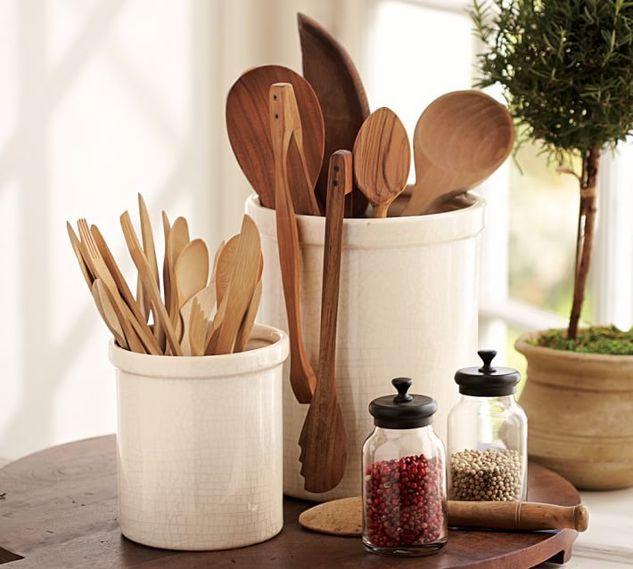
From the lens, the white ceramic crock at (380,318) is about 1.4 metres away.
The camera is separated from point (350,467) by 1.4 metres.
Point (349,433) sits 1.4 metres from the camera.
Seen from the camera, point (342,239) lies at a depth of 1.4 metres.
